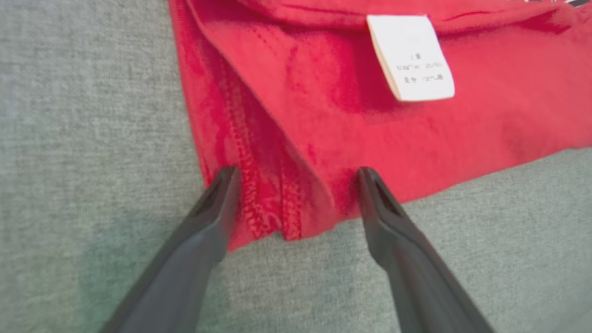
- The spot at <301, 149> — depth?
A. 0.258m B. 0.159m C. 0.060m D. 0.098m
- D.
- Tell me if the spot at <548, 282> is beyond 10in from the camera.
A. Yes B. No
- B.
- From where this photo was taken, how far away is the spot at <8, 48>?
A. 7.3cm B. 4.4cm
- A.
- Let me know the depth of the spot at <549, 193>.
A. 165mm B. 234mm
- A.
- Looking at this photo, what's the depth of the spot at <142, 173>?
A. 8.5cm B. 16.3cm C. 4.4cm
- A.
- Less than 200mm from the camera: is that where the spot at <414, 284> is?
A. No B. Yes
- B.
